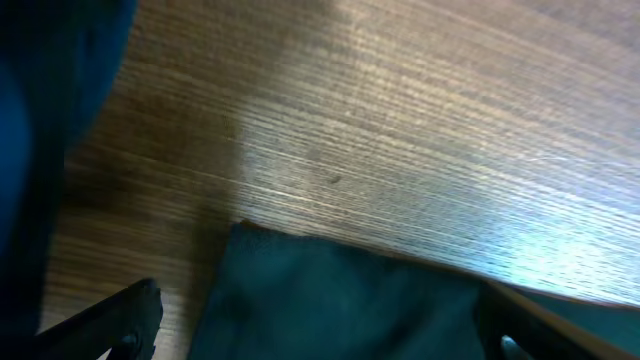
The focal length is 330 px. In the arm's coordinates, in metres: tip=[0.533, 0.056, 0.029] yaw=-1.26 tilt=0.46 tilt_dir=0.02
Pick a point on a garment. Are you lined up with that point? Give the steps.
Garment: pixel (314, 299)
Going straight down, the gripper lands at: (305, 260)
Error right in the picture ≈ 0.004 m
Error up in the picture ≈ -0.016 m
Picture right, in the arm's axes = (cos(yaw), sin(yaw)) = (cos(-1.26), sin(-1.26)) = (0.306, -0.952)
Picture up, in the arm's axes = (-sin(yaw), cos(yaw)) = (0.952, 0.306)
Move = error right × picture right + error up × picture up = 0.004 × (0.306, -0.952) + (-0.016) × (0.952, 0.306) = (-0.014, -0.009) m
Goal = tip + move = (0.533, 0.056) + (-0.014, -0.009) = (0.519, 0.047) m
Distance to move = √((-0.014)² + (-0.009)²) = 0.017 m
Lined up (within 0.02 m)? 0.017 < 0.02, so yes
